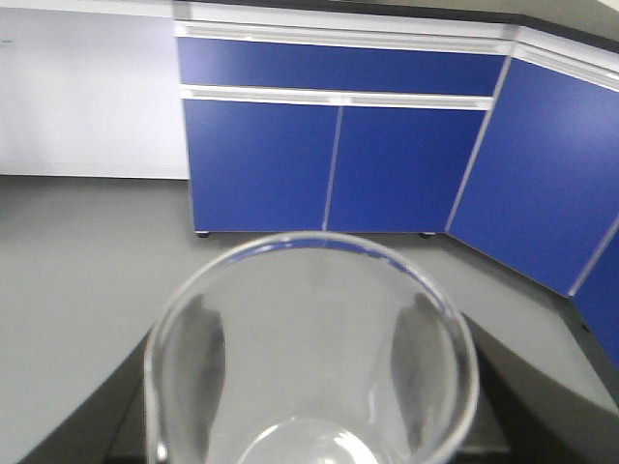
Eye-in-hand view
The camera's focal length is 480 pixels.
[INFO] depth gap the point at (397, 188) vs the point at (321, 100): 19.5 cm.
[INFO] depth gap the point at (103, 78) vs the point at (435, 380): 134.9 cm.
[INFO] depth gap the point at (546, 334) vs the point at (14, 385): 25.3 cm.
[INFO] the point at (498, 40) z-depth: 113.1 cm.
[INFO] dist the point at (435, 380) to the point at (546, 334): 142.1 cm.
